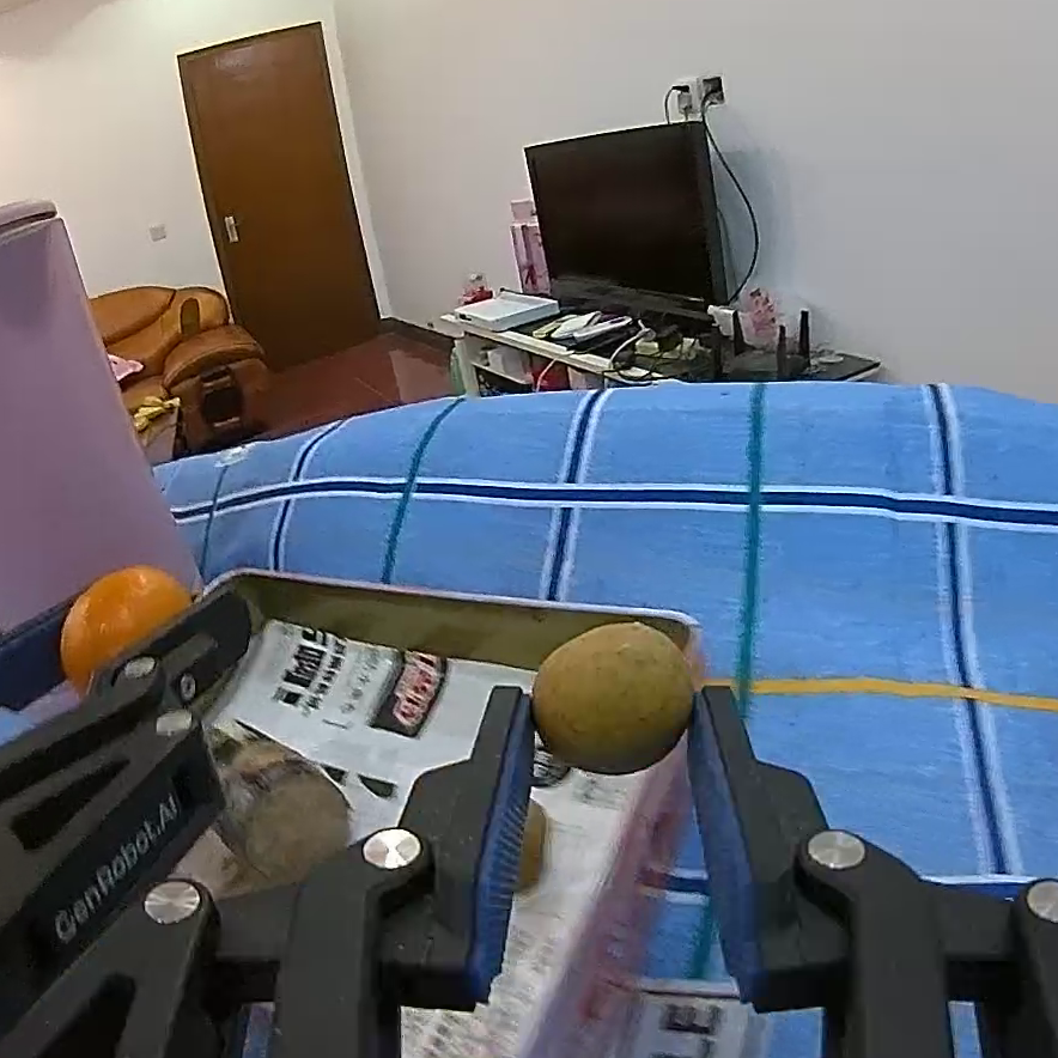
Prompt: does moving the blue checked cloth at pixel (897, 582) to the small dull olive-brown round fruit at pixel (615, 698) mean bringing it closer to the camera or farther from the camera?
Response: closer

Prompt: To bring the small dull olive-brown round fruit at pixel (615, 698) to the blue checked cloth at pixel (897, 582), should the robot move it toward the left or the right side of the image?
Response: right

Prompt: In this gripper camera view, is the small dull olive-brown round fruit at pixel (615, 698) narrow enough to fit between fingers that open to 60 millimeters?
Response: Yep

